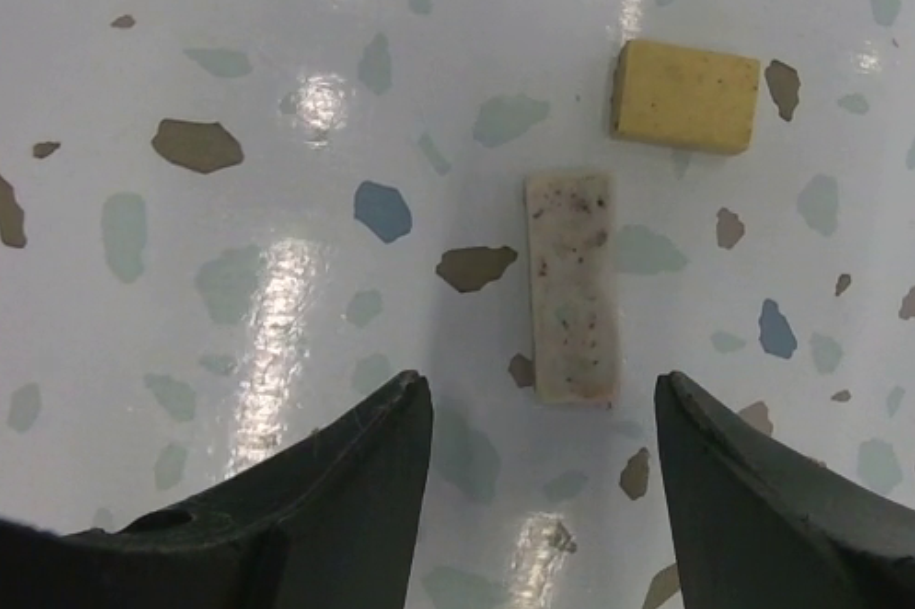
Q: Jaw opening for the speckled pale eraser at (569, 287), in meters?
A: 0.020
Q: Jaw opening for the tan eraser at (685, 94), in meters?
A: 0.022
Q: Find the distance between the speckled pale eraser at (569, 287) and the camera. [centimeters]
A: 17.0
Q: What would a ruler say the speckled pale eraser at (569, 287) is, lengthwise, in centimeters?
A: 5.4
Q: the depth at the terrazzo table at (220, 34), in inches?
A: 6.7
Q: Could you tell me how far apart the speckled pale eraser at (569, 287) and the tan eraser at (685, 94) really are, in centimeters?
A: 5.2
